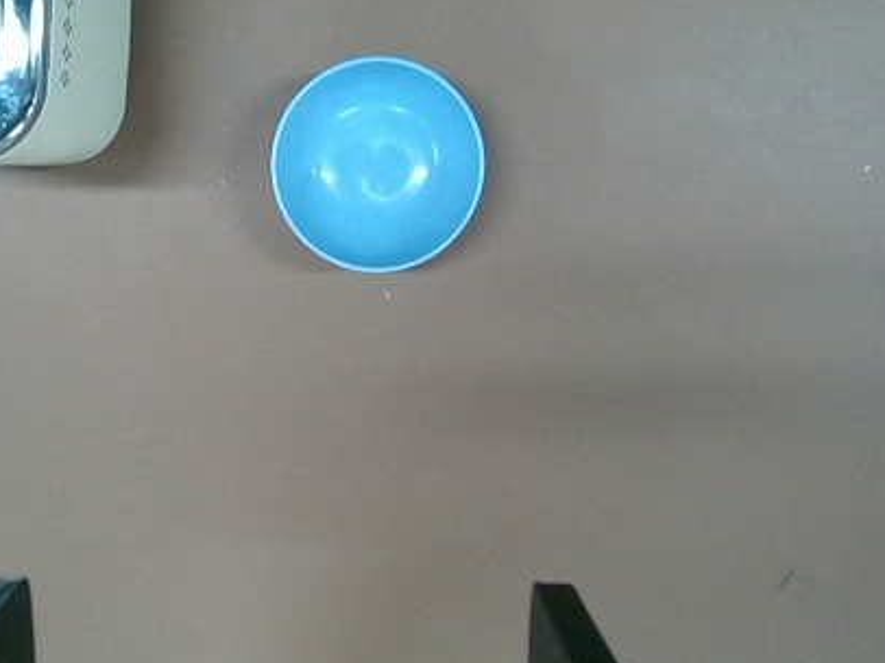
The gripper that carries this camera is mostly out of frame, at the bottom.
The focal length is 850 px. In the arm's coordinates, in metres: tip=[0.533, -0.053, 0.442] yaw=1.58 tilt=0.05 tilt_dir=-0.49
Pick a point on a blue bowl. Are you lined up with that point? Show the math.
Blue bowl: at (378, 164)
Going straight down, the gripper lands at: (335, 318)
Gap right in the image: about 0.031 m
Gap up in the image: about 0.108 m
Image right, in the arm's axes = (cos(yaw), sin(yaw)) = (cos(1.58), sin(1.58)) = (-0.009, 1.000)
Image up, in the arm's axes = (-sin(yaw), cos(yaw)) = (-1.000, -0.009)
Move = gap right * image right + gap up * image up = 0.031 * (-0.009, 1.000) + 0.108 * (-1.000, -0.009) = (-0.108, 0.030) m
Goal = tip + move = (0.533, -0.053) + (-0.108, 0.030) = (0.425, -0.023) m
Distance to move = sqrt((-0.108)^2 + 0.030^2) = 0.112 m
Lined up (within 0.02 m)? 0.112 >= 0.02, so no
